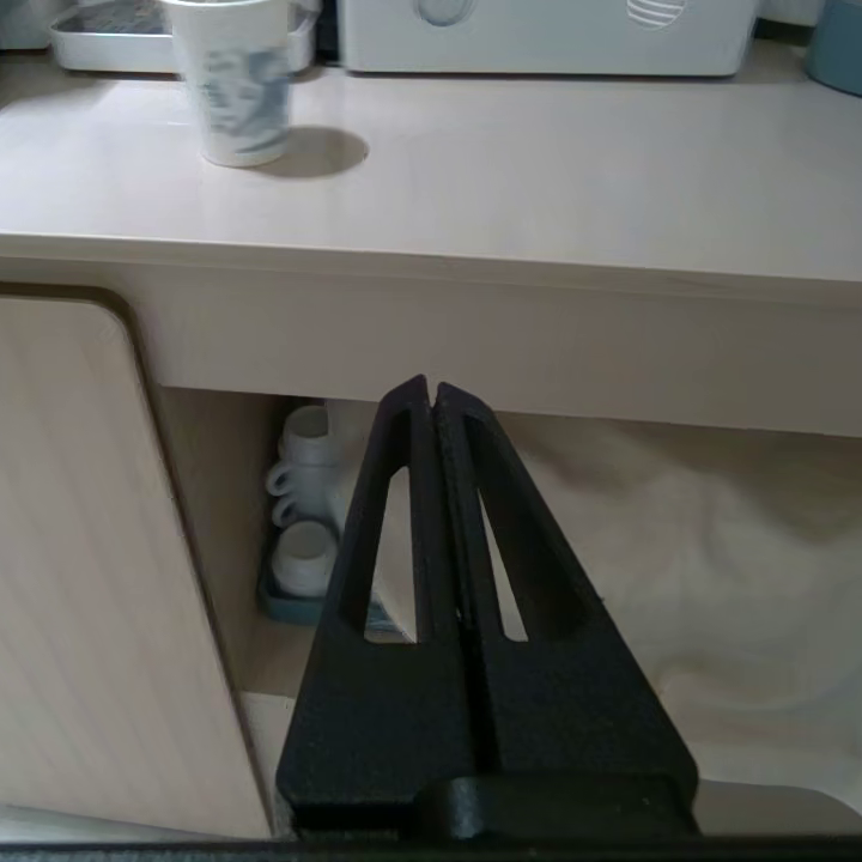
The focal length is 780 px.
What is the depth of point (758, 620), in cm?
67.6
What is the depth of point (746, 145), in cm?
47.4
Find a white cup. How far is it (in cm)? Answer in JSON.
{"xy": [244, 103], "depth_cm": 43.0}
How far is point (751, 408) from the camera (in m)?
0.43
